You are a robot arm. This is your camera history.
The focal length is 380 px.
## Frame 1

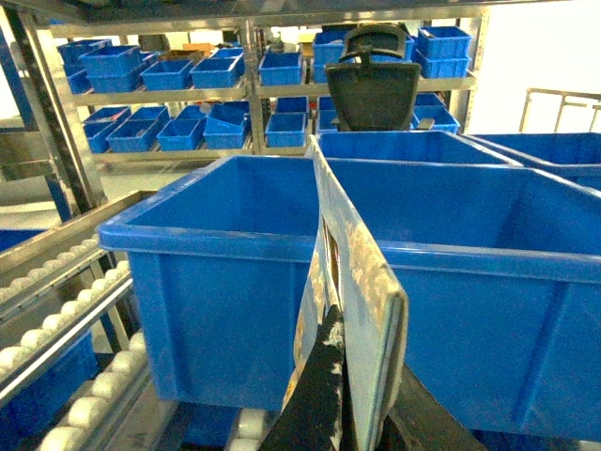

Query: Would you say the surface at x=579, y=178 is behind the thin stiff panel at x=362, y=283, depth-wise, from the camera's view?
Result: Yes.
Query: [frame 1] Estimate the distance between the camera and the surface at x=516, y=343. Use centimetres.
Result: The surface at x=516, y=343 sits 27.9 cm from the camera.
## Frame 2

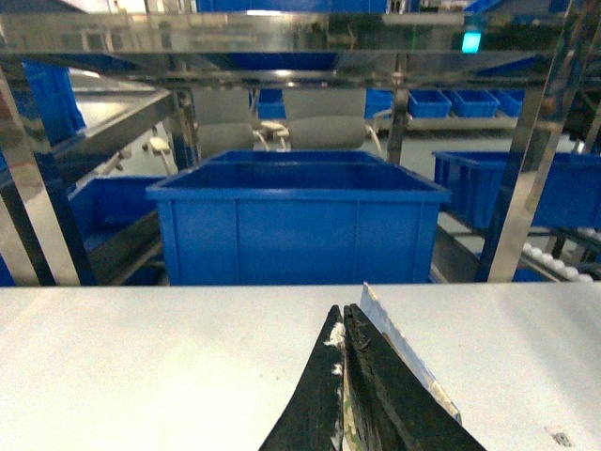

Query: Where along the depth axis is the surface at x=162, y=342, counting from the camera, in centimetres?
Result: From where the picture was taken, the surface at x=162, y=342 is about 45.9 cm away.
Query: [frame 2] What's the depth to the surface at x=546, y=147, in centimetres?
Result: The range from the camera to the surface at x=546, y=147 is 45.9 cm.
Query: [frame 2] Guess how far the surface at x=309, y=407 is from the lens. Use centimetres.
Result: The photo places the surface at x=309, y=407 at a depth of 6.5 cm.
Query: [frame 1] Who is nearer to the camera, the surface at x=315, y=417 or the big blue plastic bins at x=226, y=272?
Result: Between the big blue plastic bins at x=226, y=272 and the surface at x=315, y=417, the nearer to the camera turns out to be the surface at x=315, y=417.
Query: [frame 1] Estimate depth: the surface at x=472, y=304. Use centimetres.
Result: Looking through the camera, the surface at x=472, y=304 is about 26.9 cm away.
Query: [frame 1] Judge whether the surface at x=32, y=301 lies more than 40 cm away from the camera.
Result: Yes.
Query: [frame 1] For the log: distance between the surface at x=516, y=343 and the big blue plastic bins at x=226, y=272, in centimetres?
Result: As the crow flies, the surface at x=516, y=343 to the big blue plastic bins at x=226, y=272 is 22.0 cm.
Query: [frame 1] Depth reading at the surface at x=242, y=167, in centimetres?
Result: Measured from the camera, the surface at x=242, y=167 is 63.7 cm away.
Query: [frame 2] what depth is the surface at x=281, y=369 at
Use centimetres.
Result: Seen from the camera, the surface at x=281, y=369 lies at a depth of 42.1 cm.
